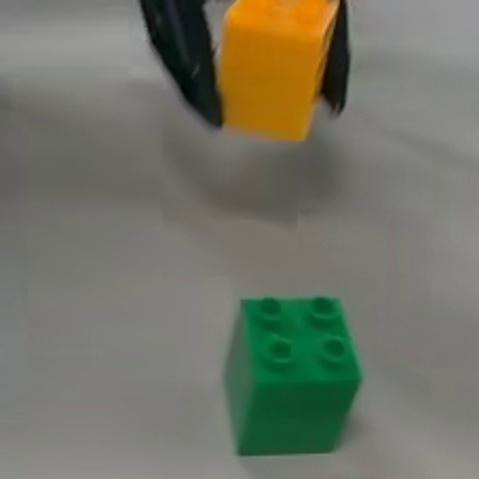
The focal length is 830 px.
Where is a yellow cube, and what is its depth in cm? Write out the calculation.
Position in the image: (277, 26)
Edges: (222, 42), (323, 65)
Apparent size = √((323 - 222)² + (65 - 42)²) = 104 px
Actual size ≈ 3.3 cm
Depth = focal length · actual size / apparent size = 830 · 3.3 / 104 = 26.3 cm
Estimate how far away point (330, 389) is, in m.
0.229
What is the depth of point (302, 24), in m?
0.257
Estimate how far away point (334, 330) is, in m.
0.237
